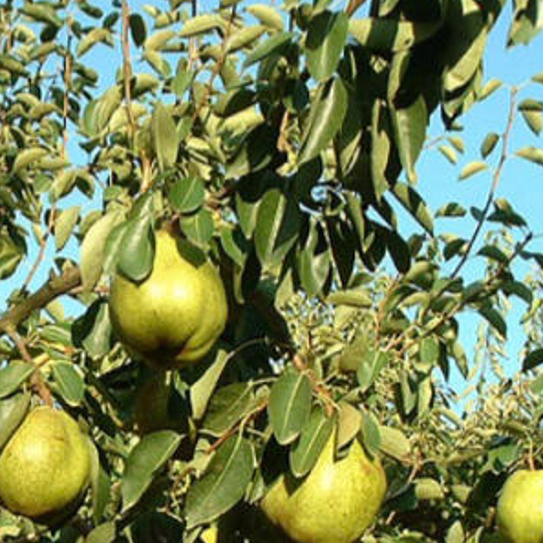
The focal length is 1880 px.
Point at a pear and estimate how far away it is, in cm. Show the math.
Pixel: (170, 306)
Edge pixels: (150, 362), (189, 245)
Size in pixels = √((189 − 150)² + (362 − 245)²) = 123 px
True size ≈ 8.6 cm
Depth = focal length × true size / size in pixels = 1880 × 8.6 / 123 = 131.4 cm
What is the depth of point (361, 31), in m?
1.210
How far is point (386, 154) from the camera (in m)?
1.256
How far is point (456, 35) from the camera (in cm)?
121.3
